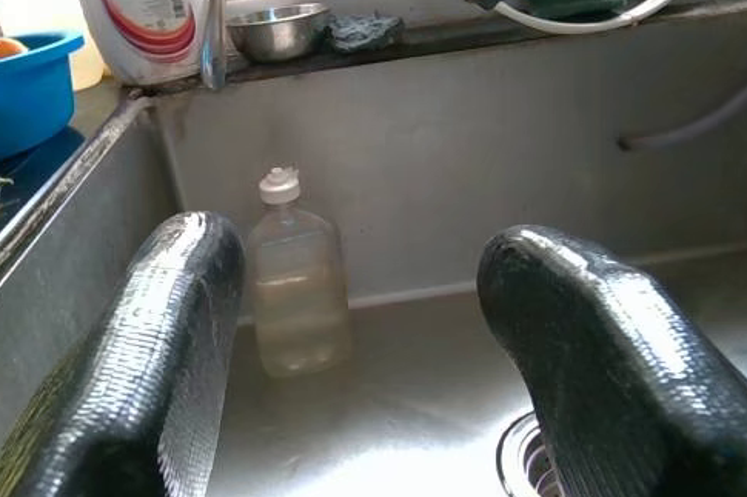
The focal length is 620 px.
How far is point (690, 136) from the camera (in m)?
0.536
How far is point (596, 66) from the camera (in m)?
0.506
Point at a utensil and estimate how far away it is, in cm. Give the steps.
Pixel: (278, 34)
Opposite edges: (235, 42), (327, 26)
Size in pixels = √((327 - 235)² + (42 - 26)²) = 93 px
Actual size ≈ 7.5 cm
Distance = focal length · actual size / size in pixels = 620 · 7.5 / 93 = 50.0 cm
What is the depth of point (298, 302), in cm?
49.5
